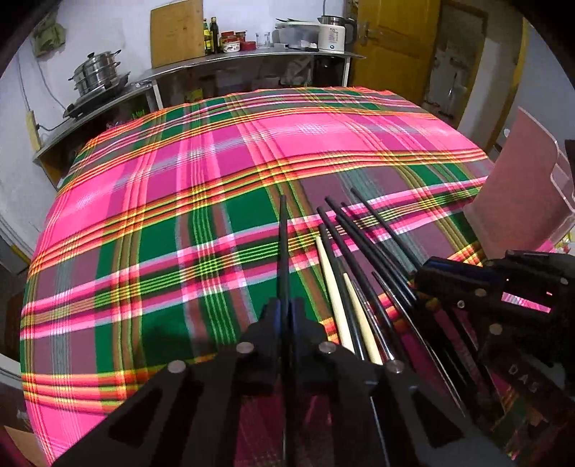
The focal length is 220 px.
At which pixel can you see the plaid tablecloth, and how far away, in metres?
[216, 172], 0.191 metres

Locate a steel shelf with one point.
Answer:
[252,56]

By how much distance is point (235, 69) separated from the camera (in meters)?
0.971

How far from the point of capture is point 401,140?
0.249 m

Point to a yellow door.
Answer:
(395, 36)

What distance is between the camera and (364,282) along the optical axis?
0.447ft

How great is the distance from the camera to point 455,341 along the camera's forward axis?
0.359 feet

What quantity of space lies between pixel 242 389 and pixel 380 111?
430 mm

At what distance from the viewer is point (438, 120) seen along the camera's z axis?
0.328 meters

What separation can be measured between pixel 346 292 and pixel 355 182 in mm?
105

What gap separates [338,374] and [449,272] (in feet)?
0.302

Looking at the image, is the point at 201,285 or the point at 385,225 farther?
the point at 385,225

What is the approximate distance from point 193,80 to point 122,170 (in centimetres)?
115.1

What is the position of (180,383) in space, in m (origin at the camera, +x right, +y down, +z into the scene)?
(-0.034, 0.045, 0.057)

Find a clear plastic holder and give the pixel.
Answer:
[521,187]

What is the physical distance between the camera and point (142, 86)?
610 millimetres

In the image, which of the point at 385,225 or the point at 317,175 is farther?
the point at 317,175

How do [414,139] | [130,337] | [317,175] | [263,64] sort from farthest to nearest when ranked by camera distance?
[263,64] > [414,139] > [317,175] > [130,337]

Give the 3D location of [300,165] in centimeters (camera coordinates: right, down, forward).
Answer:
(1.5, -7.5, 19.4)

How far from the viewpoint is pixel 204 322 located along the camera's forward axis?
0.122m

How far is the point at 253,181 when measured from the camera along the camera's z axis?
7.16 inches
